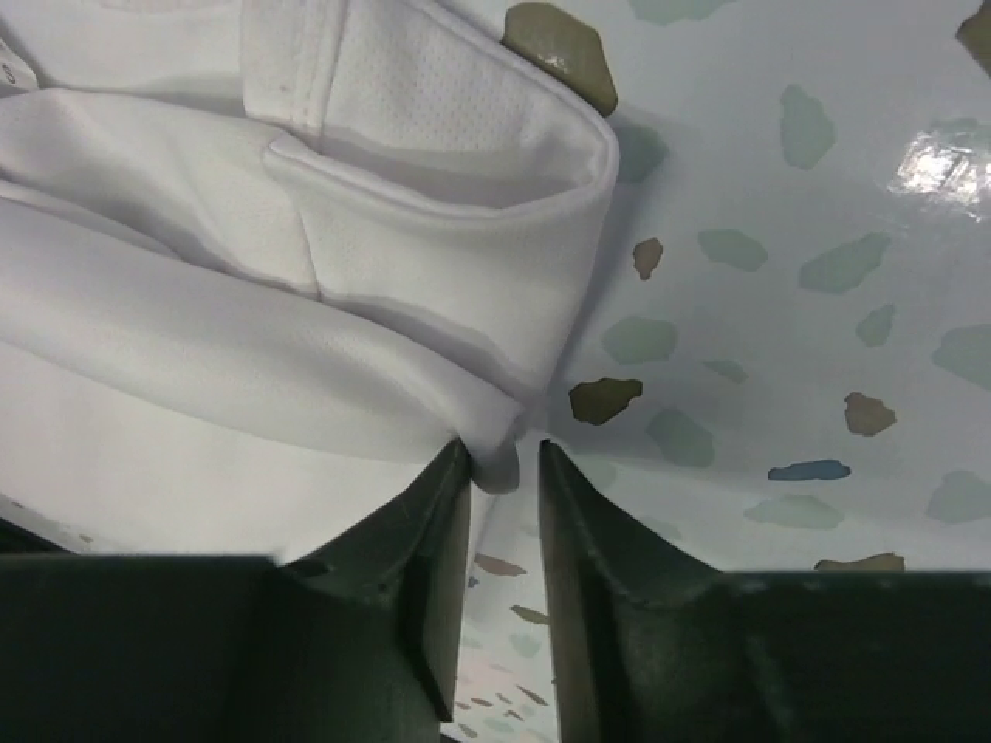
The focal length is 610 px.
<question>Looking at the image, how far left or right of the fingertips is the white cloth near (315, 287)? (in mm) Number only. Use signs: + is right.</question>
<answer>-41</answer>
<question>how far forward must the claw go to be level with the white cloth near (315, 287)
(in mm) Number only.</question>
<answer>19</answer>
